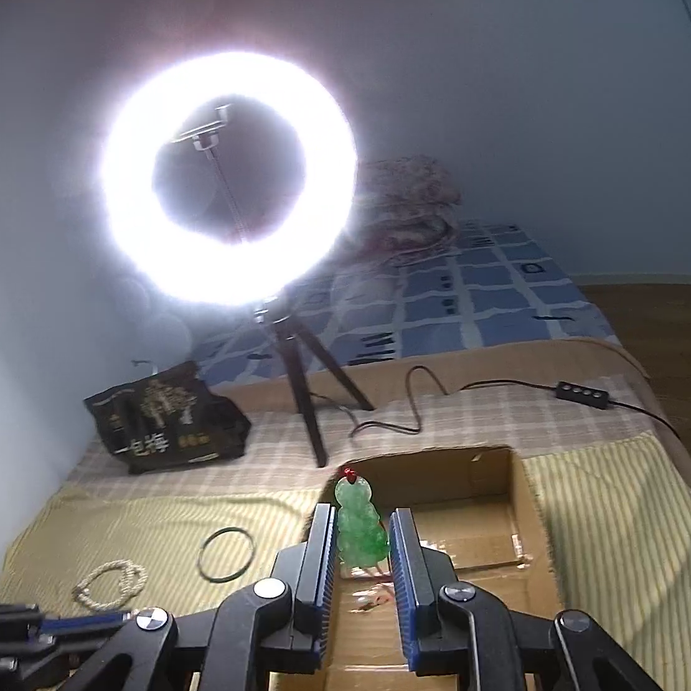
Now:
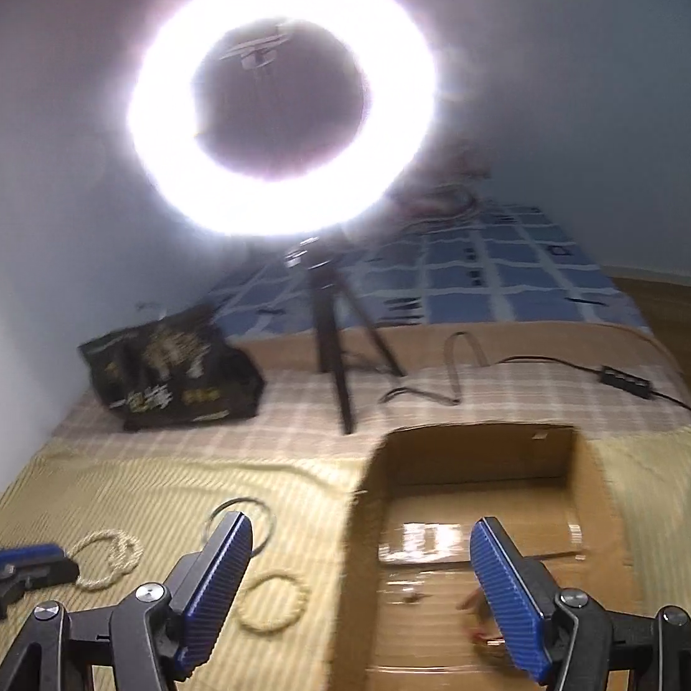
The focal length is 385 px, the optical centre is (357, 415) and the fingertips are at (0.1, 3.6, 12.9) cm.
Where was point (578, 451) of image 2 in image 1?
[515, 469]
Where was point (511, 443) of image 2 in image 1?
[454, 466]
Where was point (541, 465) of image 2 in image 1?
[482, 484]
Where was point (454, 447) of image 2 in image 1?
[402, 474]
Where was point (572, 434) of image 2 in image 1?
[509, 453]
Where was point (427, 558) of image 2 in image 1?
[383, 572]
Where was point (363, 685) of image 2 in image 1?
[324, 680]
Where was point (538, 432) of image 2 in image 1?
[476, 454]
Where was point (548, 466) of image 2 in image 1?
[490, 484]
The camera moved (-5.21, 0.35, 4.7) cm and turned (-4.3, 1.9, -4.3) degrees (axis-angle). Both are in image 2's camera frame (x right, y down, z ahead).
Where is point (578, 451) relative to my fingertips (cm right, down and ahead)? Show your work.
Same point in image 1: (515, 469)
Lens distortion: too large to triangulate
Depth ≈ 26.4 cm
Right of the camera ≈ 17.3 cm
Down from the camera ≈ 2.8 cm
Offset = (right, down, depth) - fingertips = (17.3, 2.8, 26.4) - (0.1, 3.6, 12.9) = (17.2, -0.8, 13.5) cm
Would closing now pinch that exact spot? no
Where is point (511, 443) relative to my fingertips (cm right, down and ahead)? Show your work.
Same point in image 1: (454, 466)
Lens distortion: too large to triangulate
Depth ≈ 29.0 cm
Right of the camera ≈ 12.3 cm
Down from the camera ≈ 2.3 cm
Offset = (right, down, depth) - fingertips = (12.3, 2.3, 29.0) - (0.1, 3.6, 12.9) = (12.2, -1.3, 16.1) cm
Would closing now pinch that exact spot? no
